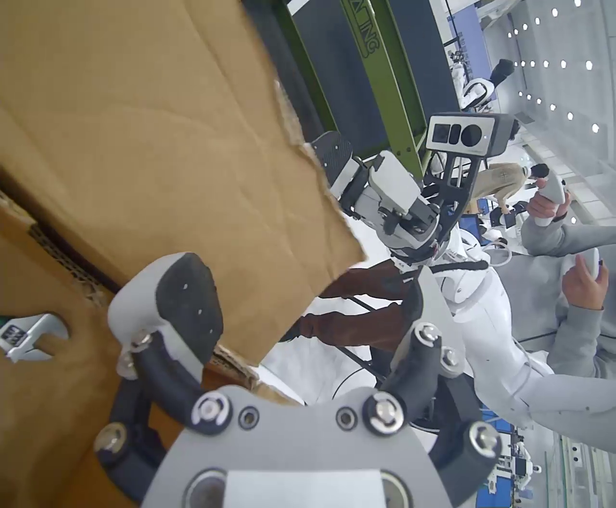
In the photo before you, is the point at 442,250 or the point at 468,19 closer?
the point at 442,250

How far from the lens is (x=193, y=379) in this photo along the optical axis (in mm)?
71

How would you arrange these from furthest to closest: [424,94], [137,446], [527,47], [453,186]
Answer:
[527,47] > [424,94] > [453,186] > [137,446]

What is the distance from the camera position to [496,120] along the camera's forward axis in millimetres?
176

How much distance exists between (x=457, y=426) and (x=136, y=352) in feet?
0.329

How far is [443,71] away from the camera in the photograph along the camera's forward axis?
80.4cm

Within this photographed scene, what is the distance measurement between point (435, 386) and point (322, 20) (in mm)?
1361

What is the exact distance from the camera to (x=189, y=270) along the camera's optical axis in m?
0.101

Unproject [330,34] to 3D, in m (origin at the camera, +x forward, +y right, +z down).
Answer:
(0.935, 0.134, -0.956)

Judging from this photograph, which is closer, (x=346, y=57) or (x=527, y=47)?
(x=346, y=57)

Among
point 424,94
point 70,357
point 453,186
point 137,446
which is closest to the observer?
point 137,446

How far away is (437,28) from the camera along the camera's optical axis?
72.9 centimetres

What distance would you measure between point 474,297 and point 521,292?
54.7 cm

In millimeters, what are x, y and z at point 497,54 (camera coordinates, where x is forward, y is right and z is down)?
(4267, 4162, -4237)

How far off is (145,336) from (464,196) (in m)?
0.289

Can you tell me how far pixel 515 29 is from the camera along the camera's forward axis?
389.2 centimetres

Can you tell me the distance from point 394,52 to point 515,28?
21.058 ft

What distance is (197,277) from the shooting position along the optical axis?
0.105 meters

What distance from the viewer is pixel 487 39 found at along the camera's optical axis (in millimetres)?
4218

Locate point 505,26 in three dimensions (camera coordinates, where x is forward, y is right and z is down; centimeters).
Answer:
(394.6, 416.8, -464.7)

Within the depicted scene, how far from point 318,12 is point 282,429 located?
4.582 ft

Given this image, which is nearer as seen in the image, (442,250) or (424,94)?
(442,250)

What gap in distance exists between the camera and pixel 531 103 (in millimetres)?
4453
